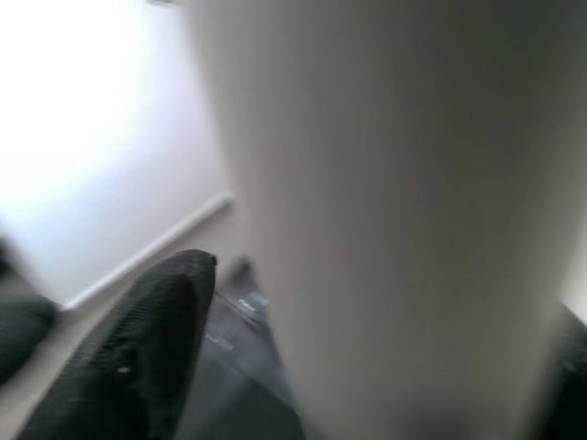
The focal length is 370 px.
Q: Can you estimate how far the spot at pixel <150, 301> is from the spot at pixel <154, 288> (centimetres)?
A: 0.4 cm
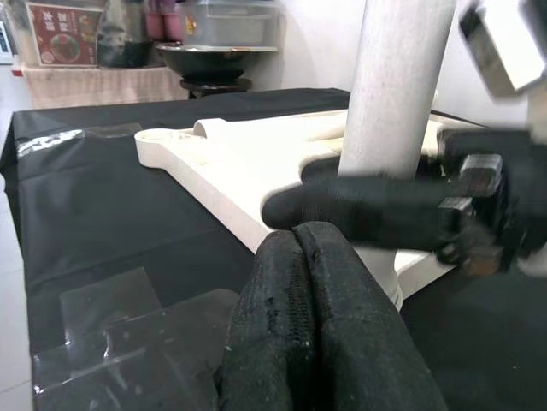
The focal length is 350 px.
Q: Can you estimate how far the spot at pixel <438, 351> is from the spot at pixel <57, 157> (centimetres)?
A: 45.5 cm
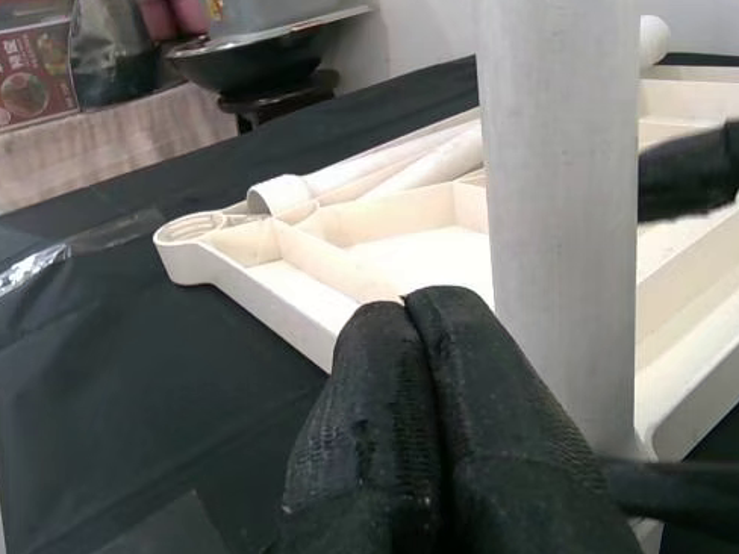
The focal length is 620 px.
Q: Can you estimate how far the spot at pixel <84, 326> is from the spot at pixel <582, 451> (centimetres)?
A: 40.4 cm
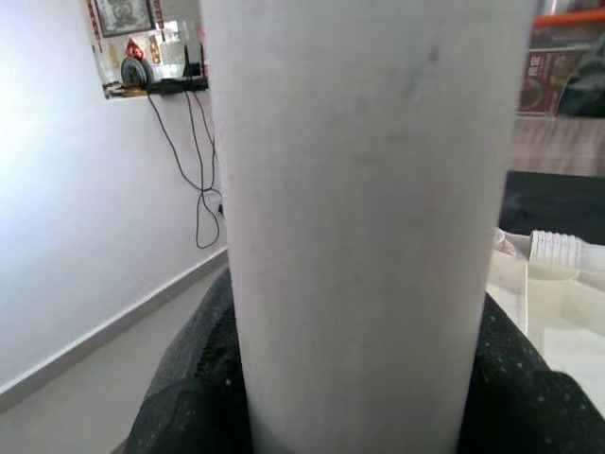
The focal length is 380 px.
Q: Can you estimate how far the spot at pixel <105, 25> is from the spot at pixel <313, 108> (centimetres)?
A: 132.4 cm
